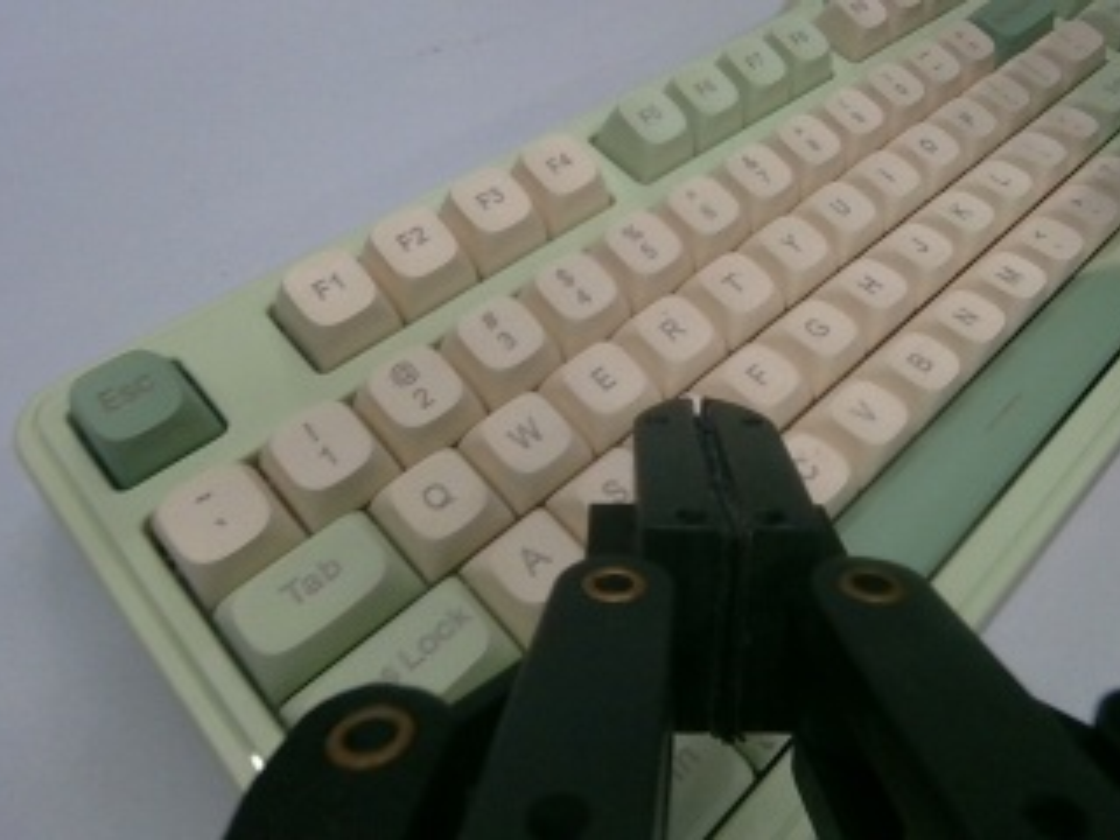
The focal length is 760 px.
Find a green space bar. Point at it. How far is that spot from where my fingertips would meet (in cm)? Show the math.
Where the fingertips would meet: at (681, 471), depth ≈ 11.4 cm
Green space bar: at (918, 512), depth ≈ 13.6 cm
Forward = object depth - fingertip depth = 13.6 - 11.4 = 2.2 cm
Right of the fingertips ≈ 4.4 cm
Down from the fingertips ≈ 0.9 cm
Straight-line distance = √(forward² + right² + down²) = √(2.2² + 4.4² + 0.9²) = 5.0 cm
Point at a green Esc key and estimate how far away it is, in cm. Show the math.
Pixel: (145, 418)
Edges: (108, 363), (172, 459)
Span in pixels = √((172 - 108)² + (459 - 363)²) = 115 px
Real span ≈ 1.9 cm
Depth = focal length × real span / span in pixels = 760 × 1.9 / 115 = 12.6 cm
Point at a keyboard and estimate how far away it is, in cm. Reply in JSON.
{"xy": [887, 236], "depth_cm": 17.9}
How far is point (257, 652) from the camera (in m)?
0.110
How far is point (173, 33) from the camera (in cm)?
24.7
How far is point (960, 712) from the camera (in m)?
0.053
